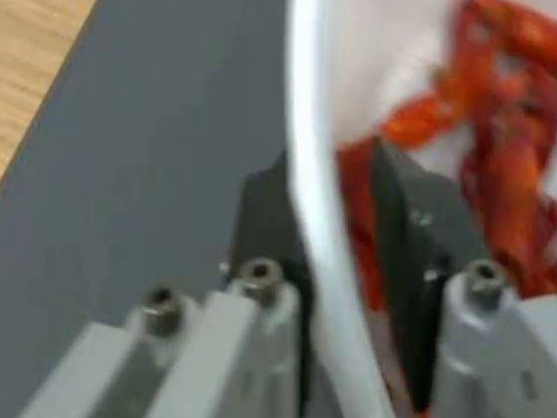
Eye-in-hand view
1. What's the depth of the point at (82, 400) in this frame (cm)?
About 7.1cm.
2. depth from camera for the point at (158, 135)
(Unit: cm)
Roughly 19.4cm from the viewpoint.
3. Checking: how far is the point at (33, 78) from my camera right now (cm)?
Its depth is about 19.9cm.
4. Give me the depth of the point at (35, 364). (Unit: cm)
16.4cm from the camera.
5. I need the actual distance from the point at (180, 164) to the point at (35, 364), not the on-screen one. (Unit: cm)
They're about 7.1cm apart.
